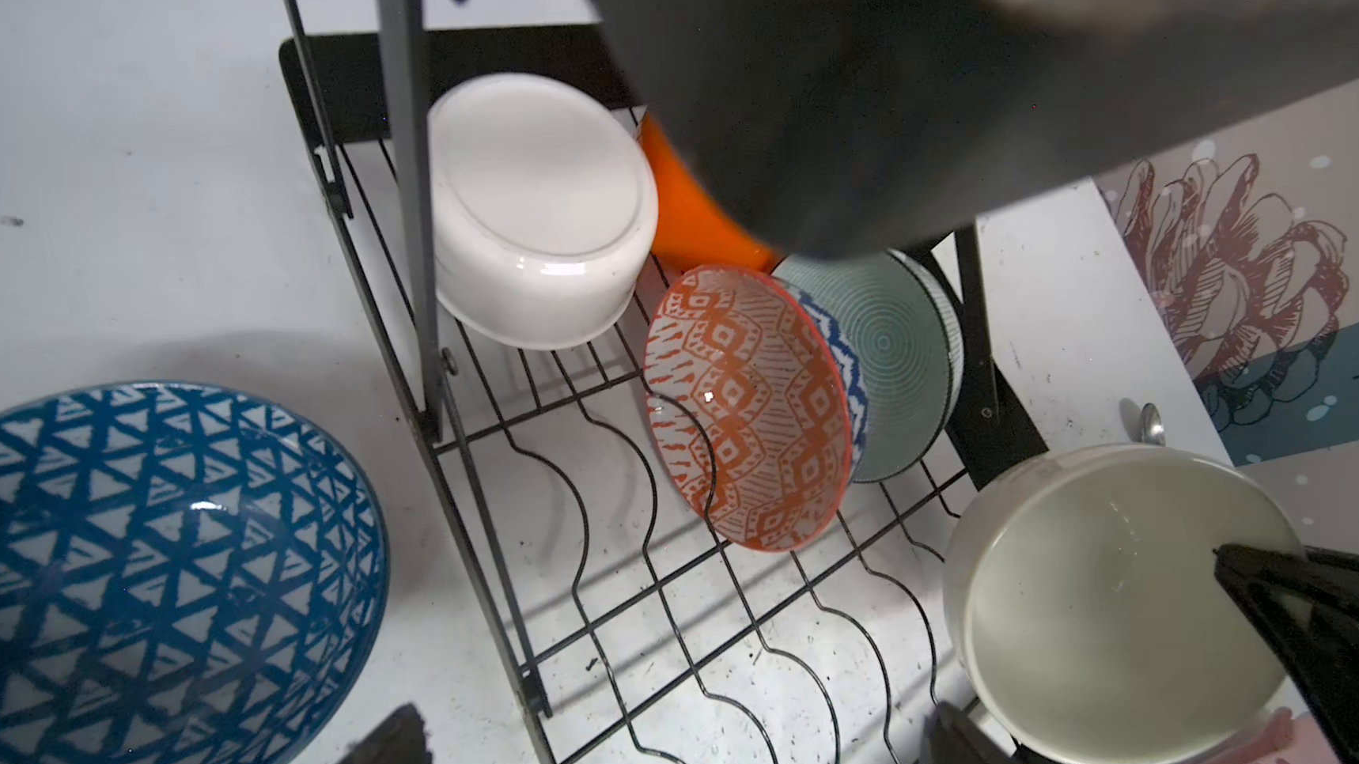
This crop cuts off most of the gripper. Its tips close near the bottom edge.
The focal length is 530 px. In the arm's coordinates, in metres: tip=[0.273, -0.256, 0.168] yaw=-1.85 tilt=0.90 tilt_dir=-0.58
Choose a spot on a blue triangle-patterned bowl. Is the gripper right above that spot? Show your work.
Blue triangle-patterned bowl: pixel (155, 564)
Where the gripper would land: (540, 684)
Error right in the picture ≈ -0.135 m
Error up in the picture ≈ 0.039 m
Picture right, in the arm's axes = (cos(yaw), sin(yaw)) = (cos(-1.85), sin(-1.85)) = (-0.276, -0.961)
Picture up, in the arm's axes = (-sin(yaw), cos(yaw)) = (0.961, -0.276)
Move = error right × picture right + error up × picture up = -0.135 × (-0.276, -0.961) + 0.039 × (0.961, -0.276) = (0.075, 0.119) m
Target = tip + move = (0.273, -0.256) + (0.075, 0.119) = (0.348, -0.137) m
Distance to move = √(0.075² + 0.119²) = 0.141 m
Lined up (within 0.02 m)? 0.141 ≥ 0.02, so no
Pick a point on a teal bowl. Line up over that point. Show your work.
Teal bowl: pixel (920, 376)
Where the gripper would land: (540, 684)
Error right in the picture ≈ 0.140 m
Error up in the picture ≈ 0.116 m
Picture right, in the arm's axes = (cos(yaw), sin(yaw)) = (cos(-1.85), sin(-1.85)) = (-0.276, -0.961)
Picture up, in the arm's axes = (-sin(yaw), cos(yaw)) = (0.961, -0.276)
Move = error right × picture right + error up × picture up = 0.140 × (-0.276, -0.961) + 0.116 × (0.961, -0.276) = (0.073, -0.167) m
Target = tip + move = (0.273, -0.256) + (0.073, -0.167) = (0.346, -0.423) m
Distance to move = √(0.073² + (-0.167)²) = 0.182 m
Lined up already (within 0.02 m)? 0.182 ≥ 0.02, so no
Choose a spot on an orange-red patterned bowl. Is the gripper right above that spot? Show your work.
Orange-red patterned bowl: pixel (740, 363)
Where the gripper would land: (540, 684)
Error right in the picture ≈ 0.075 m
Error up in the picture ≈ 0.131 m
Picture right, in the arm's axes = (cos(yaw), sin(yaw)) = (cos(-1.85), sin(-1.85)) = (-0.276, -0.961)
Picture up, in the arm's axes = (-sin(yaw), cos(yaw)) = (0.961, -0.276)
Move = error right × picture right + error up × picture up = 0.075 × (-0.276, -0.961) + 0.131 × (0.961, -0.276) = (0.105, -0.108) m
Target = tip + move = (0.273, -0.256) + (0.105, -0.108) = (0.378, -0.364) m
Distance to move = √(0.105² + (-0.108)²) = 0.151 m
Lined up (within 0.02 m)? 0.151 ≥ 0.02, so no
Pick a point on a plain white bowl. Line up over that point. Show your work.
Plain white bowl: pixel (545, 198)
Where the gripper would land: (540, 684)
Error right in the picture ≈ -0.023 m
Error up in the picture ≈ 0.173 m
Picture right, in the arm's axes = (cos(yaw), sin(yaw)) = (cos(-1.85), sin(-1.85)) = (-0.276, -0.961)
Picture up, in the arm's axes = (-sin(yaw), cos(yaw)) = (0.961, -0.276)
Move = error right × picture right + error up × picture up = -0.023 × (-0.276, -0.961) + 0.173 × (0.961, -0.276) = (0.173, -0.026) m
Target = tip + move = (0.273, -0.256) + (0.173, -0.026) = (0.446, -0.282) m
Distance to move = √(0.173² + (-0.026)²) = 0.175 m
Lined up already (within 0.02 m)? 0.175 ≥ 0.02, so no
